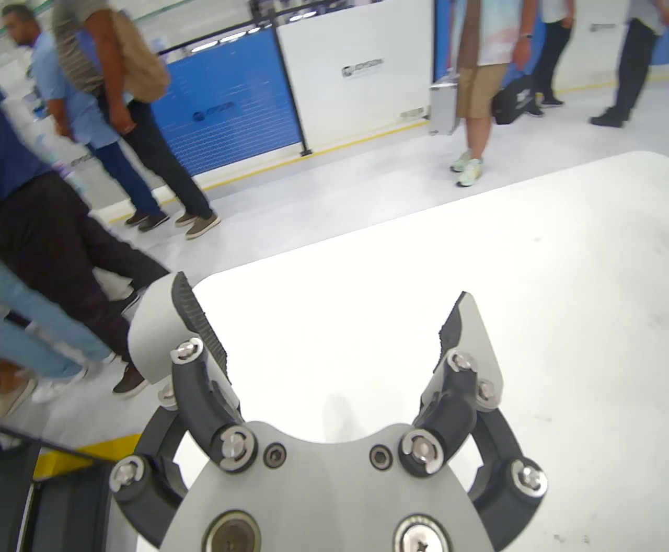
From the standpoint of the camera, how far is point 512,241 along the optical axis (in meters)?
0.366

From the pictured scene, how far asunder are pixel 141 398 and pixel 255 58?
2.548 m

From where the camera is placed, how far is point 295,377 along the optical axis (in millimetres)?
291

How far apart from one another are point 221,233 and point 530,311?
196.3 centimetres

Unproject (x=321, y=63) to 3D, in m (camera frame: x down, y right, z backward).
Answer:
(-1.875, -0.041, -2.053)

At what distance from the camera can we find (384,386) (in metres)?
0.265

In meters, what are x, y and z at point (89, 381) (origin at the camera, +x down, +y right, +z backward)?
(0.523, -1.257, -1.244)

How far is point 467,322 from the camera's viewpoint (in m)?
0.099

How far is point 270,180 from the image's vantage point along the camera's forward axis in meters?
2.359

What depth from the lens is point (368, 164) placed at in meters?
2.139

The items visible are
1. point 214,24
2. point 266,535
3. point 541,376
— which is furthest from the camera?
point 214,24

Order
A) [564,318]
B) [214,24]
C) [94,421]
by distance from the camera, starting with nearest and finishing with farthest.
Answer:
1. [564,318]
2. [94,421]
3. [214,24]

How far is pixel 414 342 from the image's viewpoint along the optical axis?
0.292 metres

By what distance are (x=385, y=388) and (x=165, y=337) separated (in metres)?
0.231

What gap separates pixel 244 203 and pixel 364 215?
1.097m

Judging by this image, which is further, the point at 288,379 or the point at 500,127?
the point at 500,127

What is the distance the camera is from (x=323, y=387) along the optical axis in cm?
27.7

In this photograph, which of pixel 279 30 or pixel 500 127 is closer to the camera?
pixel 279 30

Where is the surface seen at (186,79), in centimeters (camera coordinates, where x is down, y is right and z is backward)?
(-175.0, -120.4, -203.7)

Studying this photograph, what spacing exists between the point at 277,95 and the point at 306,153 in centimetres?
55.8

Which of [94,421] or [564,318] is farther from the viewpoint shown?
[94,421]

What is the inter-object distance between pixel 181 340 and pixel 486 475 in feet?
0.361

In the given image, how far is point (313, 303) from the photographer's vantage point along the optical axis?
36.1 centimetres
